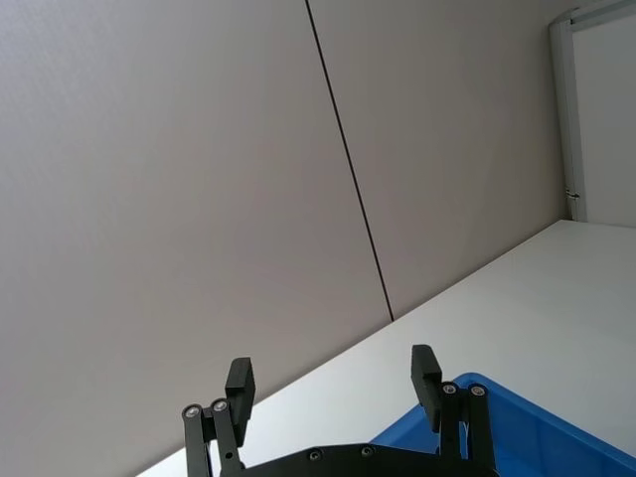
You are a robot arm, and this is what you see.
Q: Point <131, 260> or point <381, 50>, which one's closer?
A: Point <131, 260>.
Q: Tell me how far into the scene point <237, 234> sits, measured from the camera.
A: 48.0 centimeters.
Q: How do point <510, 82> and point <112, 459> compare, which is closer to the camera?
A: Point <112, 459>.
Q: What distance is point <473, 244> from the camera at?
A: 67.2 centimeters.
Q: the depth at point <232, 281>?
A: 48.4 centimeters.
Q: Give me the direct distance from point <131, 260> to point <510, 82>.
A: 64.4 centimeters.
